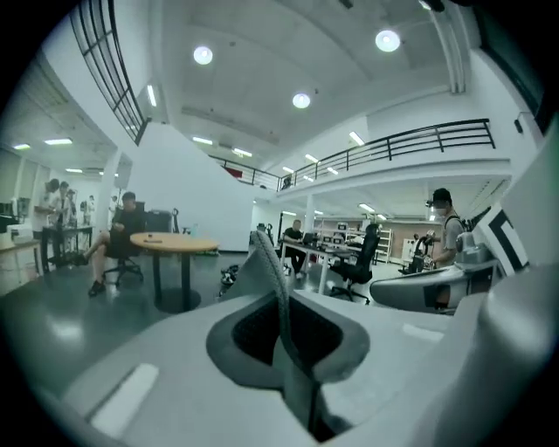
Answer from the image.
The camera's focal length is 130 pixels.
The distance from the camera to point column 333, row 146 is 204.8in.
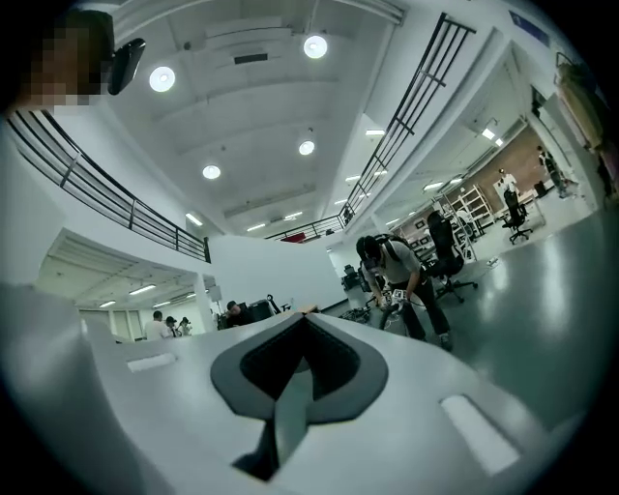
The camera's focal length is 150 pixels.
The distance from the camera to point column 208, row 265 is 157.9in.
